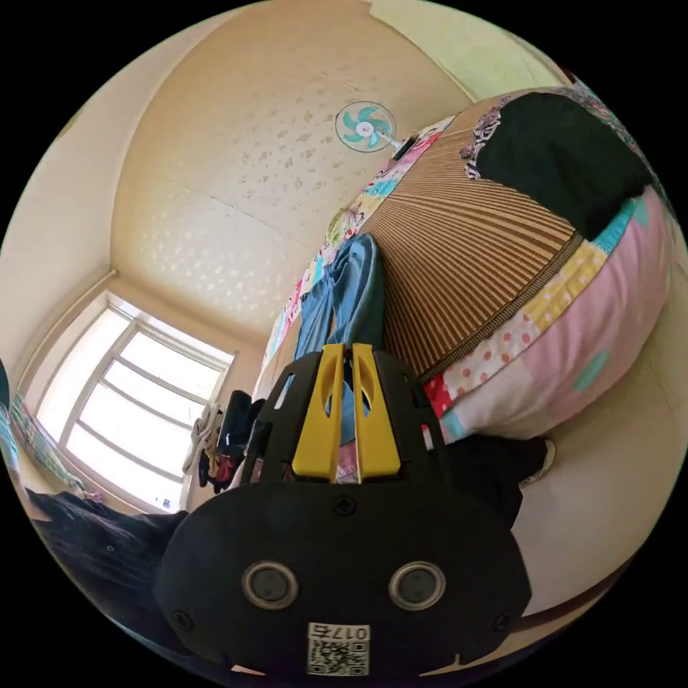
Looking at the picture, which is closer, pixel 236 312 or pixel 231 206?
pixel 231 206

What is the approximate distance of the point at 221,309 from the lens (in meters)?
2.21

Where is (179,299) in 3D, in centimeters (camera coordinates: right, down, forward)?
(-217.7, -69.0, 208.0)

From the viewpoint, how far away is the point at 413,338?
0.32 metres

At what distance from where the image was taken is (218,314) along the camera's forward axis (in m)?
2.26

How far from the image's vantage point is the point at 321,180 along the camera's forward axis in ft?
4.39

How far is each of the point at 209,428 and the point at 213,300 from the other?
1.88 meters

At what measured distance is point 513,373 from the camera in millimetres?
161

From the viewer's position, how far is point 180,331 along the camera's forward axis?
204.5 cm

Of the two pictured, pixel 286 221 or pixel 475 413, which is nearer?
pixel 475 413

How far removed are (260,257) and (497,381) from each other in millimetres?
2153

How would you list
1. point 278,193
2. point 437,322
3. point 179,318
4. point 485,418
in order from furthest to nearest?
point 179,318
point 278,193
point 437,322
point 485,418

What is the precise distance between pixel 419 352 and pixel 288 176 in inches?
75.00

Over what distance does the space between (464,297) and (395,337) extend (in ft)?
0.46

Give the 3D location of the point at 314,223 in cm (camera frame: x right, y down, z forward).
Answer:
(-26.5, -116.1, 160.0)

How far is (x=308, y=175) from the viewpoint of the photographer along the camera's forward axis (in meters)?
1.30

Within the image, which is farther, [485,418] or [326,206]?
[326,206]

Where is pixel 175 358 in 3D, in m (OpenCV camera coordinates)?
(-2.159, 0.083, 2.035)

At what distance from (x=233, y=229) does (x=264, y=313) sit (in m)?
1.01

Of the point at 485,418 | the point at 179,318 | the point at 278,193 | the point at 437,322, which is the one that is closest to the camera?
the point at 485,418

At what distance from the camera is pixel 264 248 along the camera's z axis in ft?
5.72

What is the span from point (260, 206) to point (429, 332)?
1.97 metres

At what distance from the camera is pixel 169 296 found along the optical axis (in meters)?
2.03
